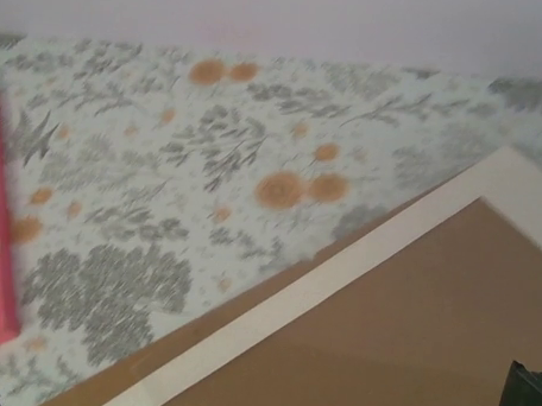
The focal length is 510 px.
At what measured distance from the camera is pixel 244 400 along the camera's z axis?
0.334m

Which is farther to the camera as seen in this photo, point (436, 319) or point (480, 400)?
point (436, 319)

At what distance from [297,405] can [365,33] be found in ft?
1.086

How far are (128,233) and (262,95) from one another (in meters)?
0.187

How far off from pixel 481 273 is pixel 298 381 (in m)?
0.147

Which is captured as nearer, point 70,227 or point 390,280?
point 390,280

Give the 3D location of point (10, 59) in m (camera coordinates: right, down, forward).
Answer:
(-0.326, -0.178, 0.630)

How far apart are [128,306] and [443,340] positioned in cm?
23.5

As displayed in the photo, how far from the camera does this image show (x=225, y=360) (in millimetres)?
353

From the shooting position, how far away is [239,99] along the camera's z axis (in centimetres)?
50.9

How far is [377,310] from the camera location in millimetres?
354

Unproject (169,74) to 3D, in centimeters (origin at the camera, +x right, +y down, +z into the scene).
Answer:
(-11.0, -13.8, 55.3)

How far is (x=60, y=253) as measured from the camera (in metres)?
0.440

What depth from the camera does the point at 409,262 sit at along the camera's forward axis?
0.371 m

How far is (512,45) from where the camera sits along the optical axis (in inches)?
17.28

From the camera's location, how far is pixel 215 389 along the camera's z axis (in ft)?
1.121

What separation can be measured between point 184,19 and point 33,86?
0.652ft

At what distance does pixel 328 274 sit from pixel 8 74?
479 mm

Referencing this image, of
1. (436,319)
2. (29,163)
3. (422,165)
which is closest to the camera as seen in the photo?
(436,319)

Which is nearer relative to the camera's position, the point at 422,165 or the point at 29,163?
the point at 422,165

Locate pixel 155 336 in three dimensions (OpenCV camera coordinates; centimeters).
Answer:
(-8.8, 10.2, 37.8)

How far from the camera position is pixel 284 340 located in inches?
13.94

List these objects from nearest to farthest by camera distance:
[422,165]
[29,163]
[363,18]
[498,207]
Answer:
[498,207] < [422,165] < [363,18] < [29,163]
